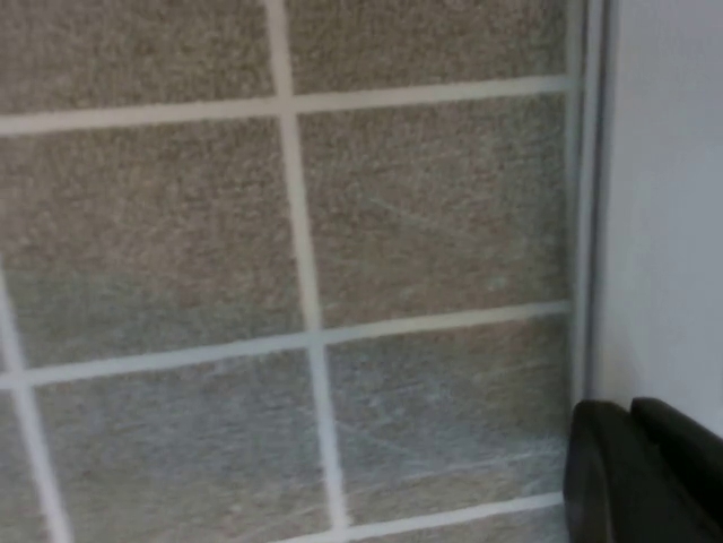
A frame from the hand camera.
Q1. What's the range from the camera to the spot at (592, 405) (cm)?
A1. 10.9 cm

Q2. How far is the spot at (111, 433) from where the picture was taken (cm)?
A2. 12.6 cm

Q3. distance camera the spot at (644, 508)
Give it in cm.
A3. 7.8 cm

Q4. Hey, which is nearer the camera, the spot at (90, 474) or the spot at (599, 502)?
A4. the spot at (599, 502)

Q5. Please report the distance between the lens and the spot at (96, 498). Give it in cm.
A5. 12.9 cm

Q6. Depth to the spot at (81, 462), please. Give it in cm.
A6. 12.7 cm

